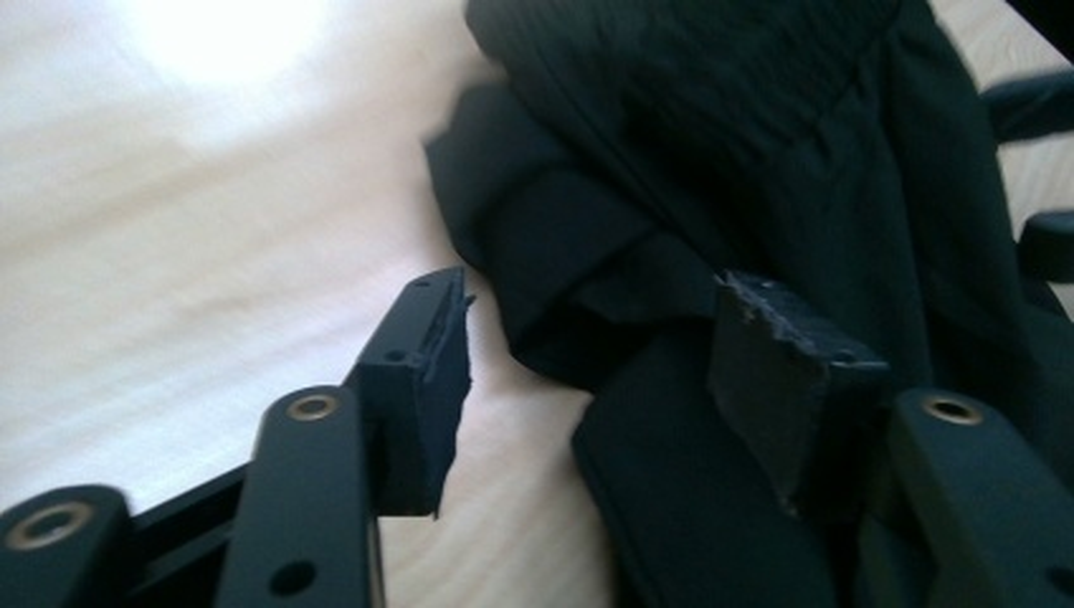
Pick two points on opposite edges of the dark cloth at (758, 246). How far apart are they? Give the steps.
Actual size ≈ 14.7 cm
Opposite edges: (504, 326), (999, 172)
Size in the image = sqrt((999 - 504)^2 + (326 - 172)^2) = 518 px
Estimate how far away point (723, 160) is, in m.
0.142
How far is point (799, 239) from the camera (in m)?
0.138
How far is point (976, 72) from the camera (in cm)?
33.7
